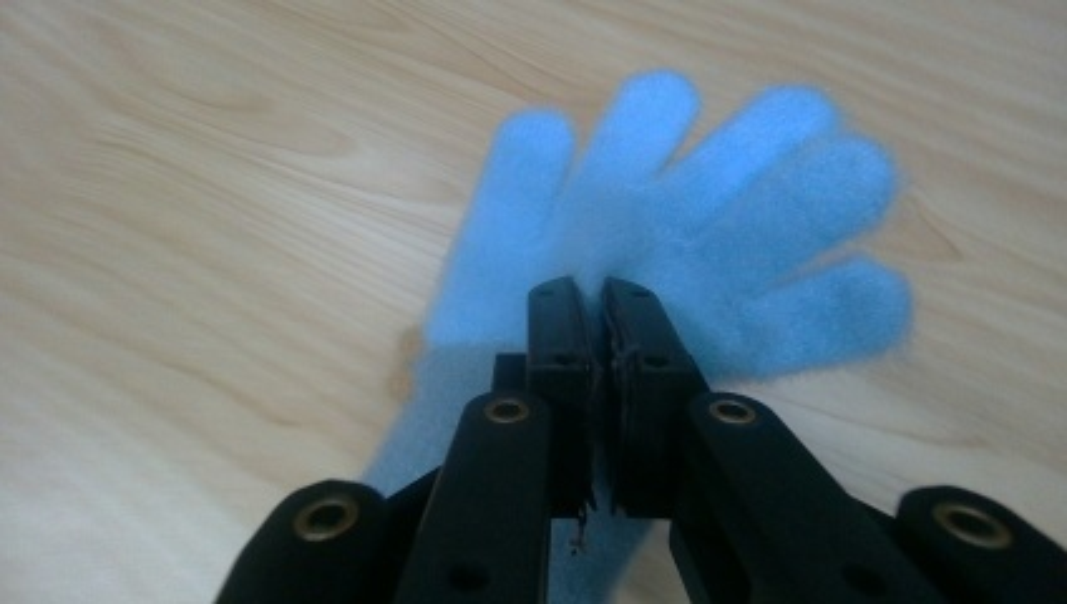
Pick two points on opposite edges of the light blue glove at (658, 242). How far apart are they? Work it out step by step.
Actual size ≈ 17.3 cm
Edges: (432, 307), (894, 175)
Size in the image = √((894 - 432)² + (307 - 175)²) = 480 px
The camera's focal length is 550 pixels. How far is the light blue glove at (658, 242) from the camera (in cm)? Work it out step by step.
Distance = focal length · actual size / size in the image = 550 · 17.3 / 480 = 19.8 cm
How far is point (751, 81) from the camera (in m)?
0.218
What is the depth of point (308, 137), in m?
0.210
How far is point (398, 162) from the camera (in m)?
0.204
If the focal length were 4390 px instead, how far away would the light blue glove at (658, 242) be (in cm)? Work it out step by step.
Distance = focal length · actual size / size in the image = 4390 · 17.3 / 480 = 158.2 cm
